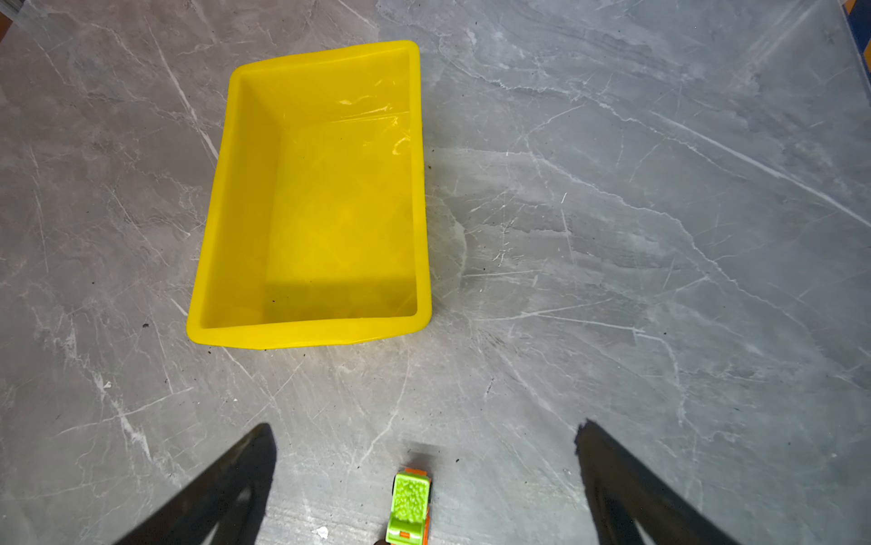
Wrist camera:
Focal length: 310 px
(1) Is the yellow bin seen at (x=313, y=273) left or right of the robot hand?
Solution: For the yellow bin seen at (x=313, y=273), it's left.
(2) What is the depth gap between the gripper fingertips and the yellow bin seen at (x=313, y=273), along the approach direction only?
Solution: Roughly 20.3 cm.
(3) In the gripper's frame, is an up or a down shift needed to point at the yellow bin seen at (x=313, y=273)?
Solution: The gripper should go down.
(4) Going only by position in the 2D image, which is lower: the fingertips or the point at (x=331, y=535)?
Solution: In the 2D image, the point at (x=331, y=535) appears lower than the fingertips.
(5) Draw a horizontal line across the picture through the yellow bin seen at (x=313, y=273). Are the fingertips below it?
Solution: Yes.
